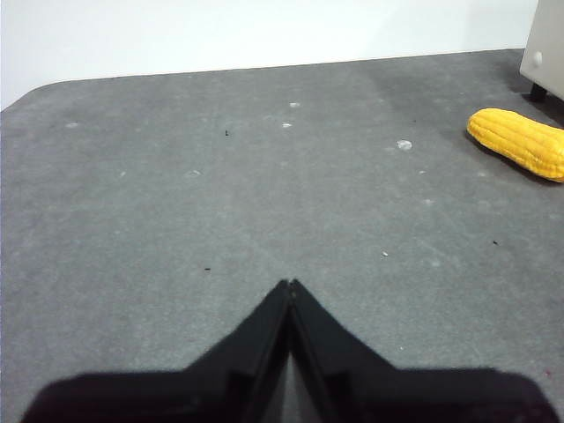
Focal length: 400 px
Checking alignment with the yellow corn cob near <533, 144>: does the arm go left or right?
Right.
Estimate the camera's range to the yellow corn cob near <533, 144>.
36.2 cm.
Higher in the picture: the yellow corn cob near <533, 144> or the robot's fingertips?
The yellow corn cob near <533, 144>.
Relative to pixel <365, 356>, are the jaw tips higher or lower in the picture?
Higher.
